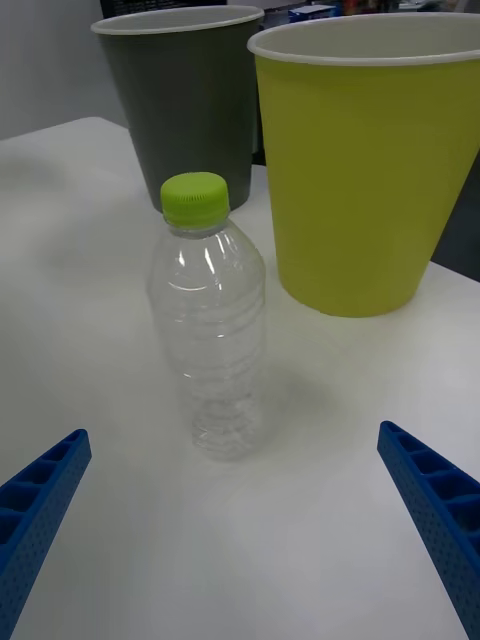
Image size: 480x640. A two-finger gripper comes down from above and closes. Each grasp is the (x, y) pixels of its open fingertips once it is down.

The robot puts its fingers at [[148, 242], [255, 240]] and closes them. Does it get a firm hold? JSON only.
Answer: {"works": true}

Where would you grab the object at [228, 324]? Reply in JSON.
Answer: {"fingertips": [[126, 238], [267, 262]]}

